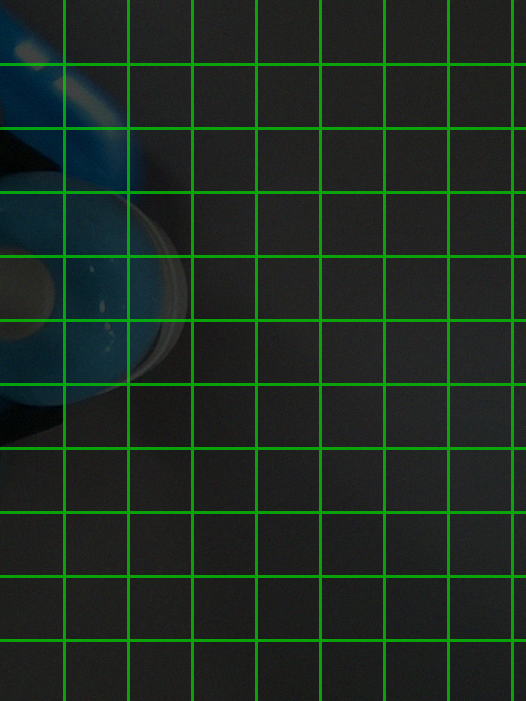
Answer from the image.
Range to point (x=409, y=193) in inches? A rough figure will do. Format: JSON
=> {"value_in": 8}
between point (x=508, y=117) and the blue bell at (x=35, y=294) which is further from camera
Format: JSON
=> {"value": "point (x=508, y=117)"}
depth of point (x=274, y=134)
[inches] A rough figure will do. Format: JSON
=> {"value_in": 9}
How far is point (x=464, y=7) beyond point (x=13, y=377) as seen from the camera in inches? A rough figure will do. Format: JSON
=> {"value_in": 4}
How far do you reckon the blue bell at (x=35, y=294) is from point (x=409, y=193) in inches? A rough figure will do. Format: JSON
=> {"value_in": 6}
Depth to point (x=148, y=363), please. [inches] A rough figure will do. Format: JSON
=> {"value_in": 6}
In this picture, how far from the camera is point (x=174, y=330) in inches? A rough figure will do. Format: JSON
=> {"value_in": 6}
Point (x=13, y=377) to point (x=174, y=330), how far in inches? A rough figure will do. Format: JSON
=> {"value_in": 2}
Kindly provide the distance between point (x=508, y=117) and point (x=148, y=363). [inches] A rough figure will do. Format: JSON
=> {"value_in": 7}
